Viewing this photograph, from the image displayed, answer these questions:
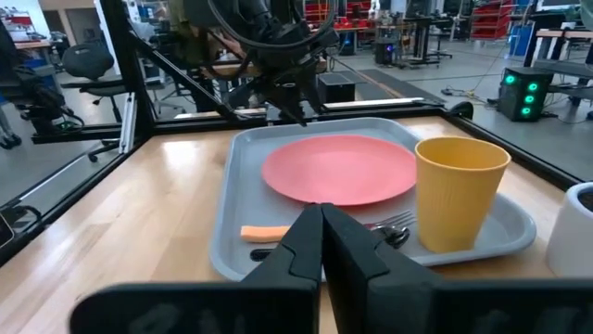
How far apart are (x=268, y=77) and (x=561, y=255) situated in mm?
376

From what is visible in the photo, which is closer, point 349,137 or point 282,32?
point 282,32

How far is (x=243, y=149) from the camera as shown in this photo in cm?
62.2

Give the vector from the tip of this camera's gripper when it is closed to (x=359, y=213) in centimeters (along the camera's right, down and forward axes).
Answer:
(7.2, 4.2, 28.2)

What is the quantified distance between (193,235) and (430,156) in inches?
11.58

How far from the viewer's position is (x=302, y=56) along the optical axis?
40.7 centimetres

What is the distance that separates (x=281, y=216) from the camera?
1.304ft

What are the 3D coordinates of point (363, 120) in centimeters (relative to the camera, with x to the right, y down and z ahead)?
(15.2, -10.6, 67.8)

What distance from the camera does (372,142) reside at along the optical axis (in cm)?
57.3

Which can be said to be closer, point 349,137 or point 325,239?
point 325,239

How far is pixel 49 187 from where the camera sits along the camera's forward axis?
90.12 inches

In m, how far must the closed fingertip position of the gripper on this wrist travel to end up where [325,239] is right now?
0.024

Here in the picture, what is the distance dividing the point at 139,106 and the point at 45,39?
4.270 meters

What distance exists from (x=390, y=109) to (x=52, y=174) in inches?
113.45

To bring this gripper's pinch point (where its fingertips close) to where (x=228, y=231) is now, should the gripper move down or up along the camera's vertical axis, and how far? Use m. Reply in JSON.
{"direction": "down", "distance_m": 0.060}

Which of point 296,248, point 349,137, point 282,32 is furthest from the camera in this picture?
point 349,137

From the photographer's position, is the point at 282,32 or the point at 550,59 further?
the point at 550,59

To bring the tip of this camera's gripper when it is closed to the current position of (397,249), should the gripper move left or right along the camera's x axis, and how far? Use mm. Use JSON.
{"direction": "right", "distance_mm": 101}

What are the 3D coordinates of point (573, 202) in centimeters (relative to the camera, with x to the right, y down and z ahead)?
(24.5, 3.1, 26.3)

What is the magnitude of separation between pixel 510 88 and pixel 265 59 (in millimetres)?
3778

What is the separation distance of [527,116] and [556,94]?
2.603ft

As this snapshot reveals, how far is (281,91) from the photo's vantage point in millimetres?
423

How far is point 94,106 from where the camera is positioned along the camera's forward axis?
3.199 metres

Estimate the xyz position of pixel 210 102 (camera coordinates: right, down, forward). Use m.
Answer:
(-0.211, -0.159, 0.740)

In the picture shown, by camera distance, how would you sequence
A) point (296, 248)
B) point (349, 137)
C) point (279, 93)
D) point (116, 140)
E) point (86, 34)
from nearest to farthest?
point (296, 248) → point (279, 93) → point (349, 137) → point (116, 140) → point (86, 34)

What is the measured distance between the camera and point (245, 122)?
75.4cm

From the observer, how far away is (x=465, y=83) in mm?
3988
